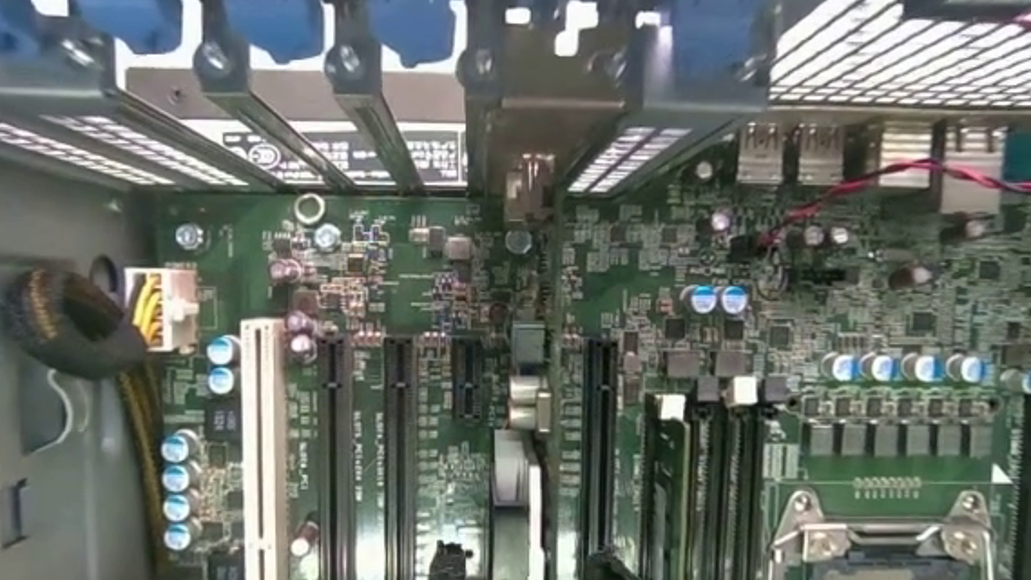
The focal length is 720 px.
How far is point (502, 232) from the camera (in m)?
0.219
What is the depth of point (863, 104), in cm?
18.1
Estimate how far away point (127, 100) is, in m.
0.115
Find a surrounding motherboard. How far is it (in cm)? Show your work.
Position in the image: (778, 417)
Opposite edges: (172, 505), (1023, 414)
Span in pixels = sqrt((1023 - 172)**2 + (505 - 414)**2) = 856 px
Physical span ~ 27.1 cm
Depth = focal length * physical span / span in pixels = 720 * 27.1 / 856 = 22.8 cm
